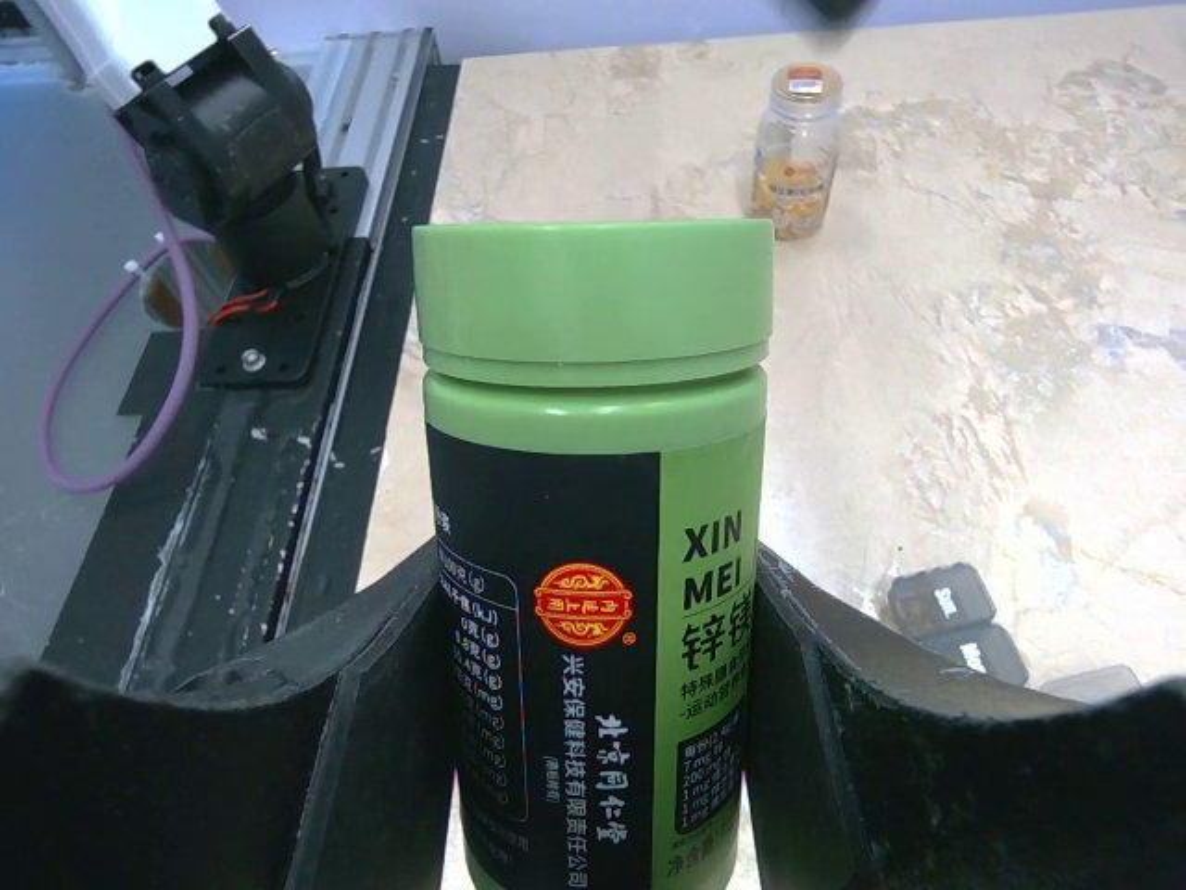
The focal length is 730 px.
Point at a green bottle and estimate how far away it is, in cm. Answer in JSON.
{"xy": [595, 384], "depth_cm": 8.2}
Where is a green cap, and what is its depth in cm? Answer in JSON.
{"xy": [525, 305], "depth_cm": 8.0}
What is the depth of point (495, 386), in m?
0.087
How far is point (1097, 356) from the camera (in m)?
0.406
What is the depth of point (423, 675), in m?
0.102
